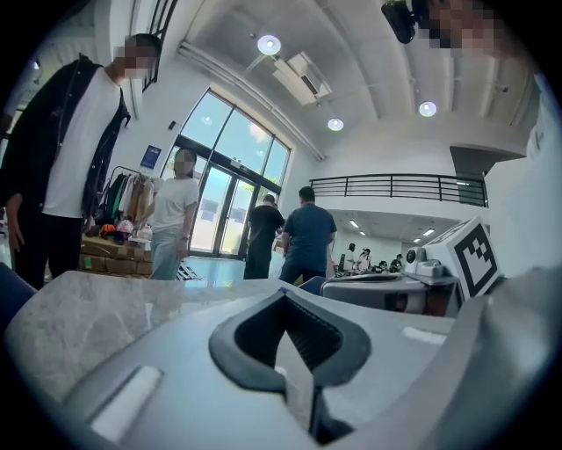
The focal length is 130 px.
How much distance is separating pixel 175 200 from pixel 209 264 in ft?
7.52

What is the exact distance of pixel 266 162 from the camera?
398.9cm

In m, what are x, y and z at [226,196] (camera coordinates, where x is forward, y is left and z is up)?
(3.313, 1.463, 0.806)

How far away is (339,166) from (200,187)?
181.04 inches

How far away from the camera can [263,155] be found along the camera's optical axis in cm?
391.4

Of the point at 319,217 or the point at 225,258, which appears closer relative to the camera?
the point at 319,217

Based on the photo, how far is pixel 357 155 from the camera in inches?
158.13

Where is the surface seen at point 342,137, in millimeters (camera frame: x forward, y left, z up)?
(4441, -2426, 3576)

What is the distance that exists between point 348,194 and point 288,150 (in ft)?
8.90

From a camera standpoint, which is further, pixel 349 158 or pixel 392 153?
pixel 349 158

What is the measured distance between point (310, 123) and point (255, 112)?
2321mm

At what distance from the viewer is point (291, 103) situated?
141.46 inches

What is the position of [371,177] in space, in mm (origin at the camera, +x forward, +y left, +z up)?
(3606, -2854, 1586)

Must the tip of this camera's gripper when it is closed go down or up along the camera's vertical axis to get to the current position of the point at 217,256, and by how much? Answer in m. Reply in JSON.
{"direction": "down", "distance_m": 0.732}

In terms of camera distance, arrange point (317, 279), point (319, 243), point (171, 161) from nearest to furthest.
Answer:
point (317, 279), point (319, 243), point (171, 161)

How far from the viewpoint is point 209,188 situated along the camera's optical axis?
2.97m

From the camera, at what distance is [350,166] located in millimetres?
4158

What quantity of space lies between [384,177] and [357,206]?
1239 mm

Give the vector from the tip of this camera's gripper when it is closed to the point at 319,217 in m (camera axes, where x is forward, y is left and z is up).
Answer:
(1.309, -0.397, 0.155)

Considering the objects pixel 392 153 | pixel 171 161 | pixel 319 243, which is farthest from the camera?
pixel 392 153

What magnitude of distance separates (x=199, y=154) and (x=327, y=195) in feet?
13.77

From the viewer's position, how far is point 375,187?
11.488 ft

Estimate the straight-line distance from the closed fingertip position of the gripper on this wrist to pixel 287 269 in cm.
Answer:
135.6

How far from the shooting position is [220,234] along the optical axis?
3306mm

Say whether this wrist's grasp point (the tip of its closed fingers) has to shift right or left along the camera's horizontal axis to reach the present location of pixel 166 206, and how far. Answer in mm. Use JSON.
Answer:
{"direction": "left", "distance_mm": 878}

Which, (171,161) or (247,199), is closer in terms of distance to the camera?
(171,161)

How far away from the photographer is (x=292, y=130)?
12.701ft
